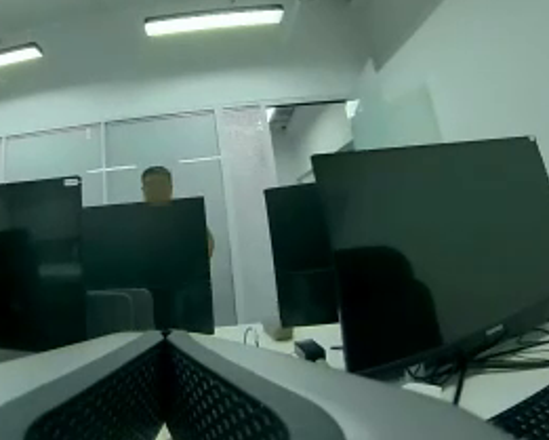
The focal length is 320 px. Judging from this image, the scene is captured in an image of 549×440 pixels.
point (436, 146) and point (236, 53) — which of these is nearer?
point (436, 146)

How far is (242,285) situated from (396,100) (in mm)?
2203

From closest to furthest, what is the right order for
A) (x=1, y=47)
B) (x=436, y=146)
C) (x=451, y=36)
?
(x=436, y=146)
(x=451, y=36)
(x=1, y=47)

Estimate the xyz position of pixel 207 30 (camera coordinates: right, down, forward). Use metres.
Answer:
(-0.624, -2.026, 3.009)

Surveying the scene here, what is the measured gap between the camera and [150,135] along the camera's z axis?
111.20 inches

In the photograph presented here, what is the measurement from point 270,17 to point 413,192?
94.54 inches

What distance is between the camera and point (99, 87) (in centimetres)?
273.8

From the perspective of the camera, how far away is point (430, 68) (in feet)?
7.97

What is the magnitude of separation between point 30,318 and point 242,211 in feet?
8.51

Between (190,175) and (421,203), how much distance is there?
255.8 cm

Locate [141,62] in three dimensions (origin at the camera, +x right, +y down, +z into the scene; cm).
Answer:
(-130.5, -165.0, 284.4)

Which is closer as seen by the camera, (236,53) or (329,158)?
(329,158)

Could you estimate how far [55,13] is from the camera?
2390mm

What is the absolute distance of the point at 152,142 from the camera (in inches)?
111.16

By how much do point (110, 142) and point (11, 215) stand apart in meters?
2.73

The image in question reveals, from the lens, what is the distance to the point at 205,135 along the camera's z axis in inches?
115.65

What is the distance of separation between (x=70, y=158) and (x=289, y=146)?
7.480ft

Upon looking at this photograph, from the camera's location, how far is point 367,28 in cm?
327.3

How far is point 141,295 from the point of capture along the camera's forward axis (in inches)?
23.57

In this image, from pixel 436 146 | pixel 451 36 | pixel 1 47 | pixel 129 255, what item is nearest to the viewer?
pixel 436 146

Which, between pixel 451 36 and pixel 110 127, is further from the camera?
pixel 110 127

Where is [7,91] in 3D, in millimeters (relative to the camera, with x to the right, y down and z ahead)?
(-2884, -1413, 2501)

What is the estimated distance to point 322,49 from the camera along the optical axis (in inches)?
128.51
